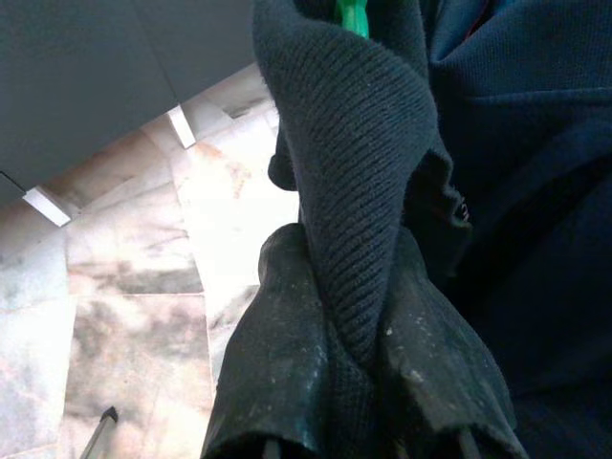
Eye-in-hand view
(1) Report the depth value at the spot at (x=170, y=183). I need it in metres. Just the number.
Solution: 0.998
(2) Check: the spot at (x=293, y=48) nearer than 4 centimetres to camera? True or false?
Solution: False
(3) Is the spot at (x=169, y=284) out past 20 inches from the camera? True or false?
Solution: True
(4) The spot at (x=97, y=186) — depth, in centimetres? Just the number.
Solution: 101.4
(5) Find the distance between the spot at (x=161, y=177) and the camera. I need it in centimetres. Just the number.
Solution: 101.1
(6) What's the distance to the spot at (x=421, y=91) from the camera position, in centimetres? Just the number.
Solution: 6.3
